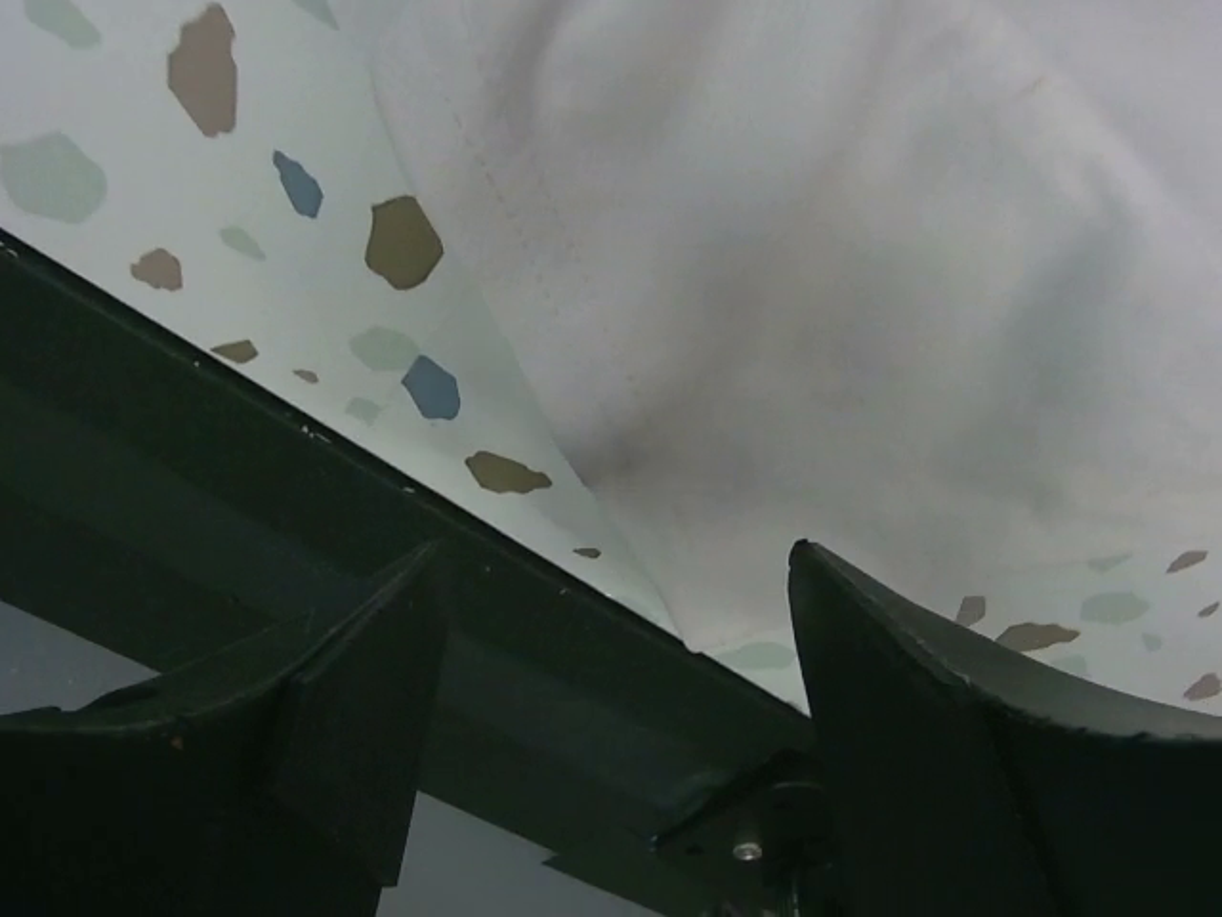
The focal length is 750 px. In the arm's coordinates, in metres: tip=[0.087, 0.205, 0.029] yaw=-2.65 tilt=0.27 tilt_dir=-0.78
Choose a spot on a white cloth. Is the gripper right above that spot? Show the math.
White cloth: pixel (850, 276)
Spot straight below the gripper: (630, 481)
Gap right in the image: about 0.040 m
Gap up in the image: about 0.051 m
Image right, in the arm's axes = (cos(yaw), sin(yaw)) = (cos(-2.65), sin(-2.65)) = (-0.882, -0.472)
Image up, in the arm's axes = (-sin(yaw), cos(yaw)) = (0.472, -0.882)
Move = gap right * image right + gap up * image up = 0.040 * (-0.882, -0.472) + 0.051 * (0.472, -0.882) = (-0.011, -0.064) m
Target = tip + move = (0.087, 0.205) + (-0.011, -0.064) = (0.076, 0.141) m
Length of the move = sqrt((-0.011)^2 + (-0.064)^2) = 0.065 m
Lined up (within 0.02 m)? 0.065 >= 0.02, so no
